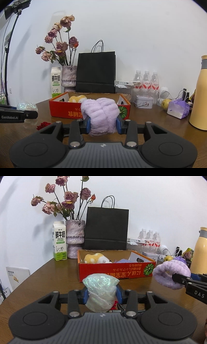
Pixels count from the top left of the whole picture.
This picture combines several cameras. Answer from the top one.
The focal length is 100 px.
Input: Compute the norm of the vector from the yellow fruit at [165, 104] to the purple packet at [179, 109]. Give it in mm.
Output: 104
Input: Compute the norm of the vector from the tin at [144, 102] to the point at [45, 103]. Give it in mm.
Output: 606
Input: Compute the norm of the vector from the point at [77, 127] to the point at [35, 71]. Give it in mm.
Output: 1038
